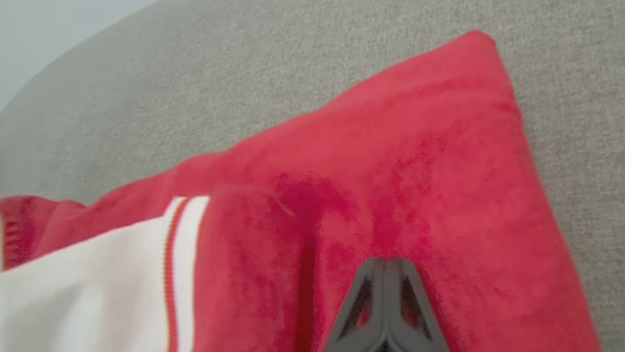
I need to know if the point at (595, 233) is closer than 20 centimeters to the camera. (Y/N)
Y.
Distance of the point at (84, 156) from camera < 10 centimeters? (Y/N)
N.
The point at (446, 259) closer than 5 centimeters to the lens? (Y/N)
N.
